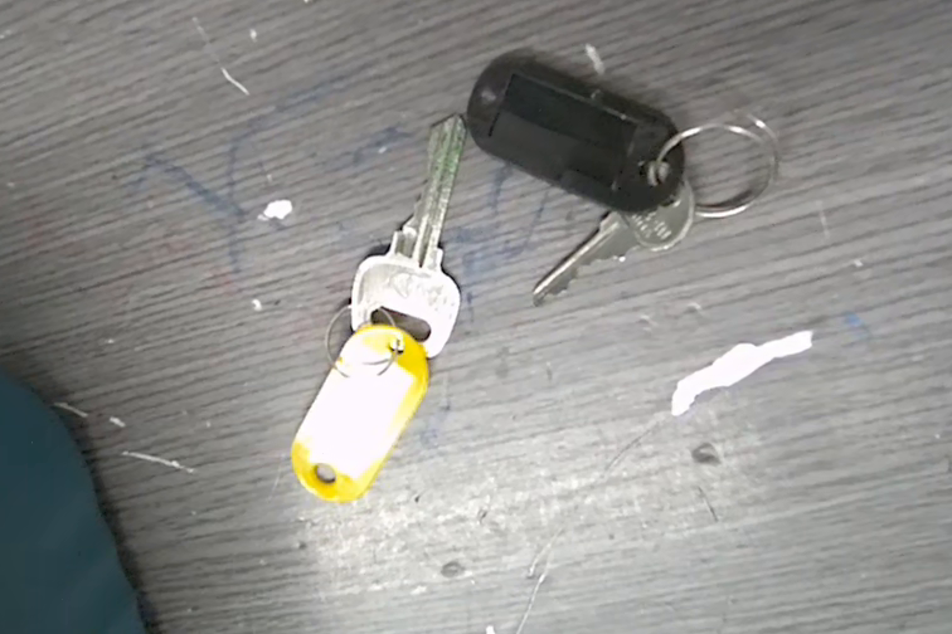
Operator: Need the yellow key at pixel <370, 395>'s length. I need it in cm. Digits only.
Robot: 4.9
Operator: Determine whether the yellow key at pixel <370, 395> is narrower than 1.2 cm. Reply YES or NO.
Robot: NO.
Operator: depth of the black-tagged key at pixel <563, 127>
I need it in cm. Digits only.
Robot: 18.3
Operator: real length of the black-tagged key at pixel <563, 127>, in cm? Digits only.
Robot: 4.7
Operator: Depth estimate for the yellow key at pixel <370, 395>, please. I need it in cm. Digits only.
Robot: 20.7
